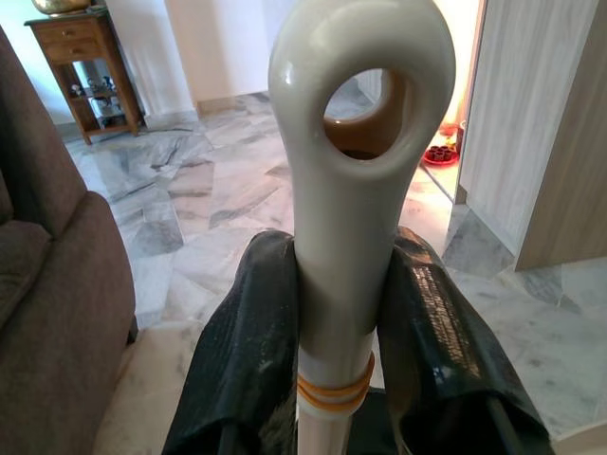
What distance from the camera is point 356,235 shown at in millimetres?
71

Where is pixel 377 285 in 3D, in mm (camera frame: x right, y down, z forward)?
(15, 13, 82)

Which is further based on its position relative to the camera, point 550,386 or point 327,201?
point 550,386

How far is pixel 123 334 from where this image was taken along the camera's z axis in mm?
959

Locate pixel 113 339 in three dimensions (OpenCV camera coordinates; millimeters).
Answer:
(-446, 266, 885)

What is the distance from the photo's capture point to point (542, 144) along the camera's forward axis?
3.241 feet

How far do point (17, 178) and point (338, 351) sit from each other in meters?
0.925

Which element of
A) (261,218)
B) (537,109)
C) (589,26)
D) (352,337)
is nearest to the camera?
(352,337)

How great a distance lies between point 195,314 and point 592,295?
114.9 cm

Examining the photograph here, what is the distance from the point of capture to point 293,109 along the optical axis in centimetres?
6.1

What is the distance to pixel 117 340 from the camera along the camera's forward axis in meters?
0.910

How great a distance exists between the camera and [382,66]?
61 mm

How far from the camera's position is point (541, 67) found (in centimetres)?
95.3

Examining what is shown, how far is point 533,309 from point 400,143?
1.200 meters

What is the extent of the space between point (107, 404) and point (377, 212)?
1011 mm

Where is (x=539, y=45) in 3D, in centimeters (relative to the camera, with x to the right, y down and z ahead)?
(57.0, -44.1, 94.9)

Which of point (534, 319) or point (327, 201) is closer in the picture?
point (327, 201)

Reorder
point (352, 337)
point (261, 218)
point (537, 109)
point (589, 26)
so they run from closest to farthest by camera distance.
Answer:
point (352, 337), point (589, 26), point (537, 109), point (261, 218)

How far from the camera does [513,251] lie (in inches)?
47.32

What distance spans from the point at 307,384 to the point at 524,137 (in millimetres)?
1153

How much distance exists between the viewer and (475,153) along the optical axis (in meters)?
1.308

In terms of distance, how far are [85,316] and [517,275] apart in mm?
1164

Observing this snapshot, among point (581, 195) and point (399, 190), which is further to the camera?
point (581, 195)
